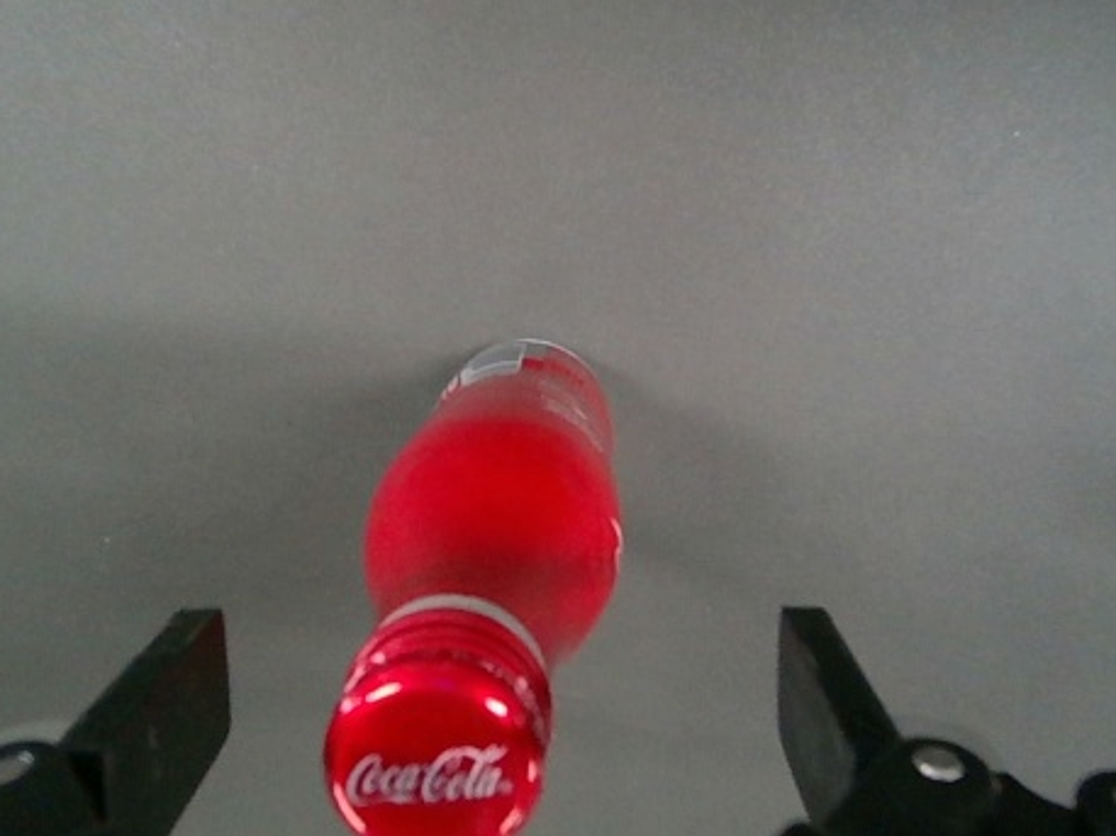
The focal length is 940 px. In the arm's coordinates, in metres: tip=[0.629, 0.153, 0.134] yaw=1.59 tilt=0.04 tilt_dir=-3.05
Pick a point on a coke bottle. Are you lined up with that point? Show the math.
Coke bottle: at (486, 571)
Spot straight below the gripper: (493, 626)
Offset right in the image ~ -0.001 m
Offset up in the image ~ 0.009 m
Image right, in the arm's axes = (cos(yaw), sin(yaw)) = (cos(1.59), sin(1.59)) = (-0.019, 1.000)
Image up, in the arm's axes = (-sin(yaw), cos(yaw)) = (-1.000, -0.019)
Move = offset right * image right + offset up * image up = -0.001 * (-0.019, 1.000) + 0.009 * (-1.000, -0.019) = (-0.009, -0.001) m
New position = tip + move = (0.629, 0.153) + (-0.009, -0.001) = (0.620, 0.152) m
Distance to move = sqrt((-0.009)**2 + (-0.001)**2) = 0.009 m
Lined up (within 0.02 m)? 0.009 < 0.02, so yes
